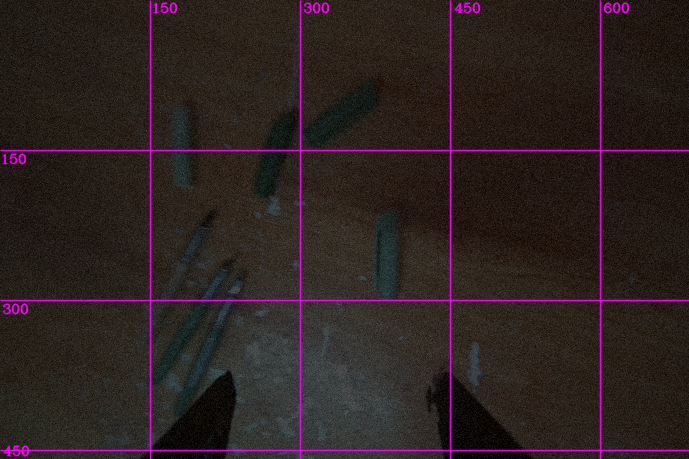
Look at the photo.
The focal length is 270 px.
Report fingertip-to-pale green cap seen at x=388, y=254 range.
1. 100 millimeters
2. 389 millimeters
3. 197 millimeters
1
